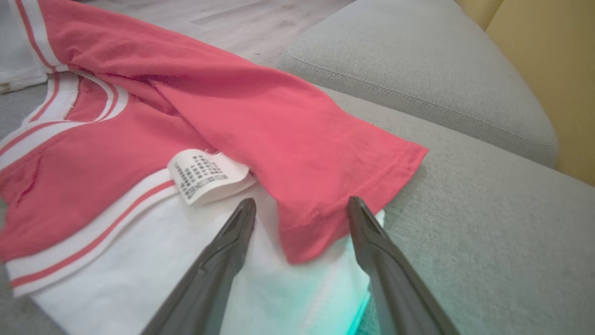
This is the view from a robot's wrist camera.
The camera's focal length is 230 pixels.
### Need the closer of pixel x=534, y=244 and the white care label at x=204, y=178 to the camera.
the white care label at x=204, y=178

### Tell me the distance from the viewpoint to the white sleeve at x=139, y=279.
9.2 centimeters

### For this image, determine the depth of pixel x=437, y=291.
11.3 centimeters

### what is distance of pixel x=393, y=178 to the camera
13.9 centimeters

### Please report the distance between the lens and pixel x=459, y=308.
10.9 centimeters

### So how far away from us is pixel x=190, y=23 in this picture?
139.5 centimeters

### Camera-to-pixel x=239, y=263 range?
8.5 centimeters

